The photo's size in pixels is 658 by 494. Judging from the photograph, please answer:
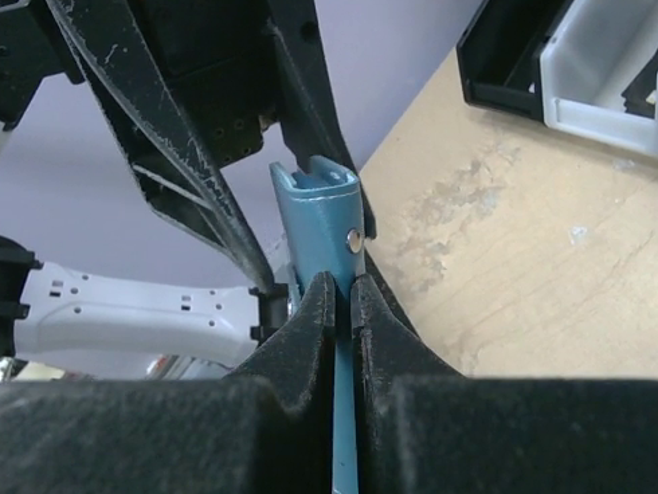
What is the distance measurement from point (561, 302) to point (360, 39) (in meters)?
0.414

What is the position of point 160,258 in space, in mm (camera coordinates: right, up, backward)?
(-243, -16, -771)

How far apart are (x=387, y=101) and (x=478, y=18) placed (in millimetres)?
208

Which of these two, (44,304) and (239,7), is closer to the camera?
(239,7)

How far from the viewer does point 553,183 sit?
48.1cm

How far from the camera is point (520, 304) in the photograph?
46.4 cm

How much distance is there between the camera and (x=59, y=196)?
0.674 meters

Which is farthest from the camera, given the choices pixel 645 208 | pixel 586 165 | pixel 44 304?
pixel 586 165

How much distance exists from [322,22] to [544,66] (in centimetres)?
30.0

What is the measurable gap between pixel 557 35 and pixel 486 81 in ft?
0.438

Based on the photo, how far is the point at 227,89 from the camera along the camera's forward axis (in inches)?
8.33

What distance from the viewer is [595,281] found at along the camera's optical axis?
416mm

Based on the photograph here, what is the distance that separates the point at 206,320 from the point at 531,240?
0.995 ft

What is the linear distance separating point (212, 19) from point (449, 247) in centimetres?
41.2

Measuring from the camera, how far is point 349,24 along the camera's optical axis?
64.4 centimetres

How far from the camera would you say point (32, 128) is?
612 mm

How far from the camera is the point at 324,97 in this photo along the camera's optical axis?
0.641 feet

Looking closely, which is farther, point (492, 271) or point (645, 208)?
point (492, 271)

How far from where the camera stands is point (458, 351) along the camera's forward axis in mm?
500

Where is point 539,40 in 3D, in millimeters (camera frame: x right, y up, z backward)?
(229, 224, -554)

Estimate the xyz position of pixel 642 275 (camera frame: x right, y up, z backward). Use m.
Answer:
(0.237, -0.022, -0.388)

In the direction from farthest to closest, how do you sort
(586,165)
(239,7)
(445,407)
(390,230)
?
(390,230) → (586,165) → (239,7) → (445,407)

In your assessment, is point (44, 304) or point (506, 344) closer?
point (44, 304)
